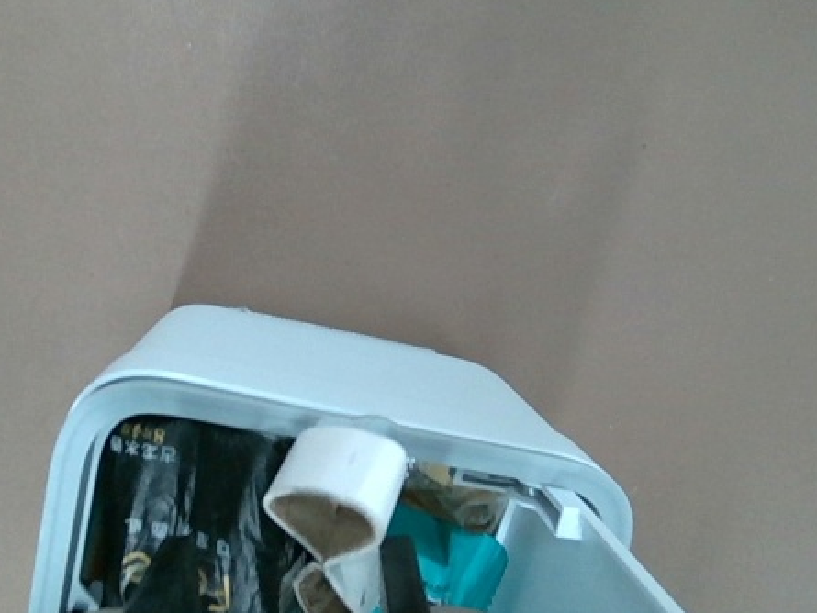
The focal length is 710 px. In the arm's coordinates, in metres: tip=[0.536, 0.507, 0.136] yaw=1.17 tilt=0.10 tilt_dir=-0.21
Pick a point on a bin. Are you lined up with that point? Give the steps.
Bin: pixel (294, 355)
Where the gripper would land: (287, 550)
Error right in the picture ≈ 0.001 m
Error up in the picture ≈ 0.033 m
Picture right, in the arm's axes = (cos(yaw), sin(yaw)) = (cos(1.17), sin(1.17)) = (0.390, 0.921)
Picture up, in the arm's axes = (-sin(yaw), cos(yaw)) = (-0.921, 0.390)
Move = error right * picture right + error up * picture up = 0.001 * (0.390, 0.921) + 0.033 * (-0.921, 0.390) = (-0.030, 0.014) m
Goal = tip + move = (0.536, 0.507) + (-0.030, 0.014) = (0.506, 0.521) m
Distance to move = sqrt((-0.030)^2 + 0.014^2) = 0.033 m
Lined up (within 0.02 m)? 0.033 >= 0.02, so no
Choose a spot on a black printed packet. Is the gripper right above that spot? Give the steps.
Black printed packet: pixel (191, 520)
Where the gripper would land: (287, 550)
Error right in the picture ≈ -0.023 m
Error up in the picture ≈ 0.008 m
Picture right, in the arm's axes = (cos(yaw), sin(yaw)) = (cos(1.17), sin(1.17)) = (0.390, 0.921)
Picture up, in the arm's axes = (-sin(yaw), cos(yaw)) = (-0.921, 0.390)
Move = error right * picture right + error up * picture up = -0.023 * (0.390, 0.921) + 0.008 * (-0.921, 0.390) = (-0.016, -0.018) m
Goal = tip + move = (0.536, 0.507) + (-0.016, -0.018) = (0.520, 0.489) m
Distance to move = sqrt((-0.016)^2 + (-0.018)^2) = 0.024 m
Lined up (within 0.02 m)? 0.024 >= 0.02, so no
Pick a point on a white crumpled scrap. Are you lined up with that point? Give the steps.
White crumpled scrap: pixel (338, 496)
Where the gripper would land: (287, 550)
Error right in the picture ≈ 0.012 m
Error up in the picture ≈ 0.023 m
Picture right, in the arm's axes = (cos(yaw), sin(yaw)) = (cos(1.17), sin(1.17)) = (0.390, 0.921)
Picture up, in the arm's axes = (-sin(yaw), cos(yaw)) = (-0.921, 0.390)
Move = error right * picture right + error up * picture up = 0.012 * (0.390, 0.921) + 0.023 * (-0.921, 0.390) = (-0.017, 0.020) m
Goal = tip + move = (0.536, 0.507) + (-0.017, 0.020) = (0.519, 0.527) m
Distance to move = sqrt((-0.017)^2 + 0.020^2) = 0.026 m
Lined up (within 0.02 m)? 0.026 >= 0.02, so no
